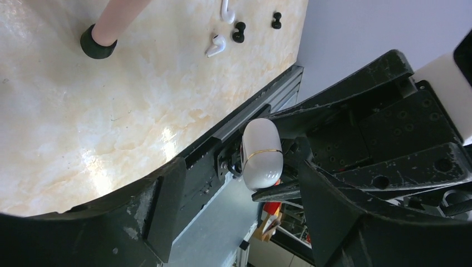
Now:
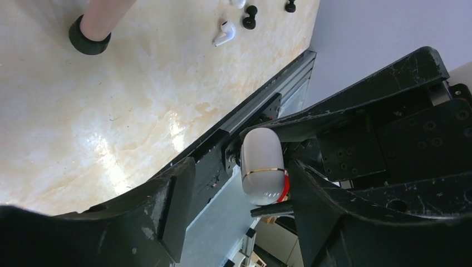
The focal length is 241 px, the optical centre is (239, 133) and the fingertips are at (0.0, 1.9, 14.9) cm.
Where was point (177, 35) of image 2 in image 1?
[173, 45]
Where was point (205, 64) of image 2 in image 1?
[198, 73]
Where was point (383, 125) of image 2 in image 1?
[364, 118]
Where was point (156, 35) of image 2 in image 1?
[155, 45]
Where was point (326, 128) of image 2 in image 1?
[315, 124]
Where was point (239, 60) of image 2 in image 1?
[229, 71]
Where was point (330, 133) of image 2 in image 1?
[318, 131]
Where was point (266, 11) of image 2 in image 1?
[254, 28]
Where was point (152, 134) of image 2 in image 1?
[149, 136]
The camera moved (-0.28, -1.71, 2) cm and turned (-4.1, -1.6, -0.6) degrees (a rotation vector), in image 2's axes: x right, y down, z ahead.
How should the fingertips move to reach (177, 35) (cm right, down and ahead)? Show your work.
Match in image 1: (173, 45)
Lens distortion: small, but there's too little parallax to triangulate reliably
Estimated depth ≈ 21.5 cm
Right of the camera = (x - centre x) × depth / focal length = (177 - 239) × 21.5 / 241 = -5.5 cm
Down from the camera = (y - centre y) × depth / focal length = (35 - 133) × 21.5 / 241 = -8.7 cm
From the fingertips = (right, down, depth) - fingertips = (-5.5, -8.7, 21.5) - (0.0, 1.9, 14.9) = (-5.5, -10.6, 6.6) cm
Would the fingertips close on that exact spot? no
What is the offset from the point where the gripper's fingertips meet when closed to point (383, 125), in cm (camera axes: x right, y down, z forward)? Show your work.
Match in image 1: (364, 118)
Lens distortion: small
Without the rotation = (364, 118) rotated by (4.1, 1.6, 0.6) degrees = (374, 102)
Parallax in y = 102 - 125 = -23 px
Pixels from centre = 102 - 133 = -31 px
Depth = (focal length × move down - pixels from centre × move ahead) / parallax = (241 × (-1.71) - (-31) × 2) / (-23) = (-412.11 - (-62)) / (-23) = -350.11 / (-23) = 15.2 cm
Right of the camera = (x - centre x) × depth / focal length = (383 - 239) × 15.2 / 241 = 9.1 cm
Down from the camera = (y - centre y) × depth / focal length = (125 - 133) × 15.2 / 241 = -0.5 cm
From the fingertips = (right, down, depth) - fingertips = (9.1, -0.5, 15.2) - (0.0, 1.9, 14.9) = (9.1, -2.4, 0.3) cm
Would the fingertips close on that exact spot? no
